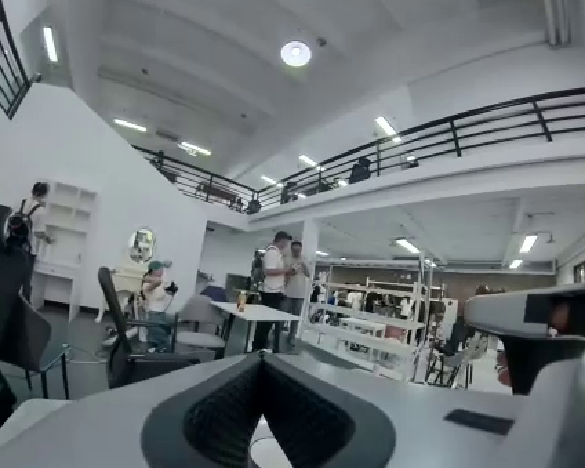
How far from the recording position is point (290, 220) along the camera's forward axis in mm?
4325

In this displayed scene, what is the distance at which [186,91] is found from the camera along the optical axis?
4.885 metres

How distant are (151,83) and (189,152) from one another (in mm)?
3198

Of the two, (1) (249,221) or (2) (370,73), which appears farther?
(1) (249,221)

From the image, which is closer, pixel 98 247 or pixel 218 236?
pixel 98 247

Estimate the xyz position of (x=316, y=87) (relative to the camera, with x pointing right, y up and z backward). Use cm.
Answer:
(68.3, 362.0, -468.7)

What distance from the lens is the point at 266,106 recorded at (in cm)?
558.5

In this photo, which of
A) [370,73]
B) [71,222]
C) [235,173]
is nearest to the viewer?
[71,222]

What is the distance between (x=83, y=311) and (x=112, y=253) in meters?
1.042

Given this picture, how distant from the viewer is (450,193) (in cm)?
223.0

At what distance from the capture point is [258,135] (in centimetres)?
645.7

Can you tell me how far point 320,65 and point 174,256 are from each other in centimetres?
522.7

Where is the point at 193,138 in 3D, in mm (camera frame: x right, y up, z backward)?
(-3494, 3571, -6776)

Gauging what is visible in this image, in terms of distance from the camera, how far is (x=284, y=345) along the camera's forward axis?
298.6 cm

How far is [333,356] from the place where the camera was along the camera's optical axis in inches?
118.58

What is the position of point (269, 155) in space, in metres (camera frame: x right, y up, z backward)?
(-0.629, 2.321, -5.938)

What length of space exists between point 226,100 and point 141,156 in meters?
3.724

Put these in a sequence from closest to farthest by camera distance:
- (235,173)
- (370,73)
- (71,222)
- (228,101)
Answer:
1. (71,222)
2. (370,73)
3. (228,101)
4. (235,173)

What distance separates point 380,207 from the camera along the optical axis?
9.633 ft

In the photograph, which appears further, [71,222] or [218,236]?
[218,236]

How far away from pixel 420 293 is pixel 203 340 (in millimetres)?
2353

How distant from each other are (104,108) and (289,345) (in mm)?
8902

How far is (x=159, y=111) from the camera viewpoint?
17.717 ft
